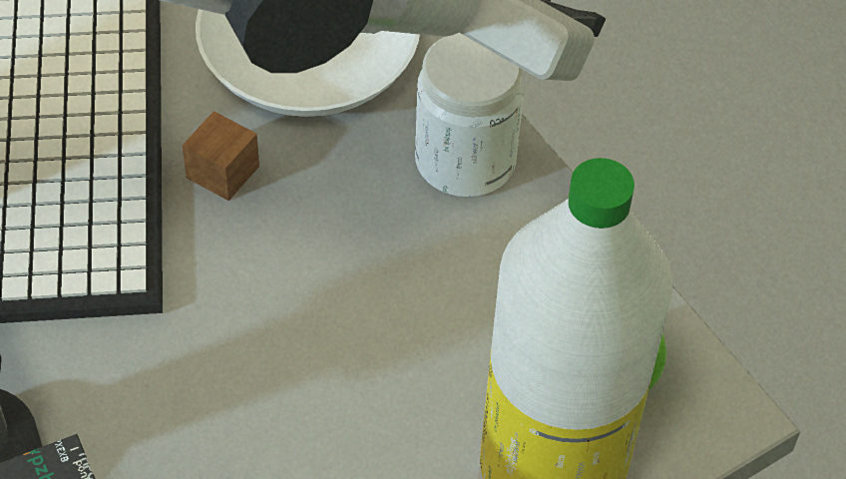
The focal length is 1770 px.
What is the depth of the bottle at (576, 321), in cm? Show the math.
Real size: about 8.5 cm
Edges: (494, 313), (661, 331)
Size in pixels = sqrt((661 - 494)^2 + (331 - 313)^2) = 168 px
Distance from the camera = focal length * real size / size in pixels = 1770 * 8.5 / 168 = 89.6 cm
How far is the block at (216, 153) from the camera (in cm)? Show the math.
Real size: about 5.2 cm
Edges: (189, 138), (253, 173)
Size in pixels = sqrt((253 - 189)^2 + (173 - 138)^2) = 73 px
Distance from the camera = focal length * real size / size in pixels = 1770 * 5.2 / 73 = 126.1 cm
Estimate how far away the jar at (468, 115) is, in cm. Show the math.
Real size: about 6.8 cm
Edges: (417, 110), (520, 121)
Size in pixels = sqrt((520 - 417)^2 + (121 - 110)^2) = 104 px
Distance from the camera = focal length * real size / size in pixels = 1770 * 6.8 / 104 = 115.7 cm
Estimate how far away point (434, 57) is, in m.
1.156
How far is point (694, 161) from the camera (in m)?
2.285
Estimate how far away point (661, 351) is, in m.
1.094
